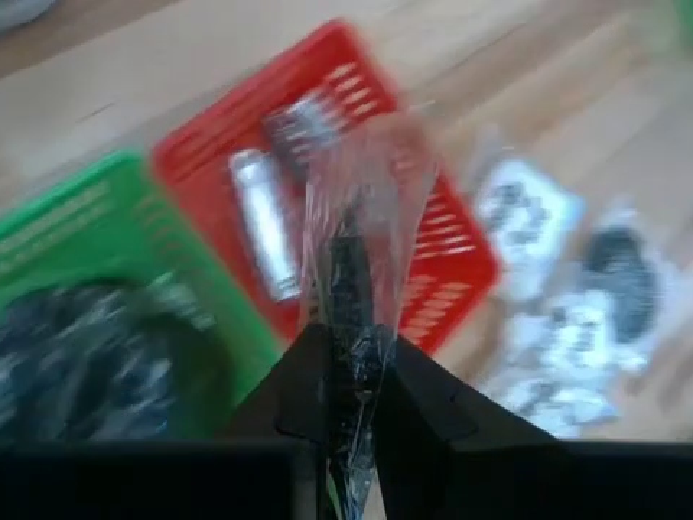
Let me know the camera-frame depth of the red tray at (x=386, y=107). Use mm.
235mm, roughly.
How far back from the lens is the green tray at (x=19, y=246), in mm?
Somewhere near 158mm.
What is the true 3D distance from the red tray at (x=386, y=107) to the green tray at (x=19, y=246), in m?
Approximately 0.172m.
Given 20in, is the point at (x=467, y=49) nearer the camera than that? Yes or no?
yes
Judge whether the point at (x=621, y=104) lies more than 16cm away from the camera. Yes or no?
yes
